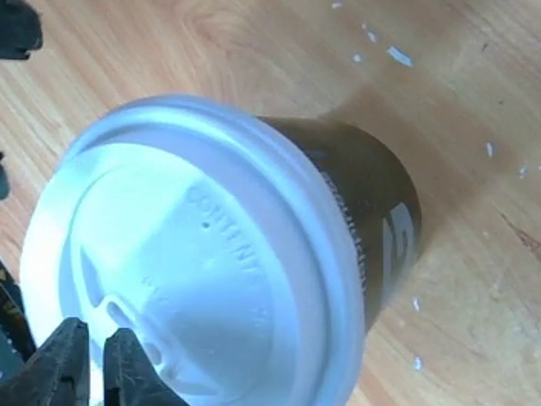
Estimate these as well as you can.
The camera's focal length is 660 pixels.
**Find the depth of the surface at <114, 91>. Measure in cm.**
27.3 cm.

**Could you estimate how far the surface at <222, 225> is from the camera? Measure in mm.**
Close to 132 mm.

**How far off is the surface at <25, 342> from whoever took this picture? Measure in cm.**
It's 34.7 cm away.

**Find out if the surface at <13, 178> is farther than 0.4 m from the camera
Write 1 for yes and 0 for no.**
0

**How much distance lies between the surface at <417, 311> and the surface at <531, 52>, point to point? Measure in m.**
Approximately 0.084 m.

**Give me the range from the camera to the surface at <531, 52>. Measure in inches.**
Its depth is about 8.0 in.

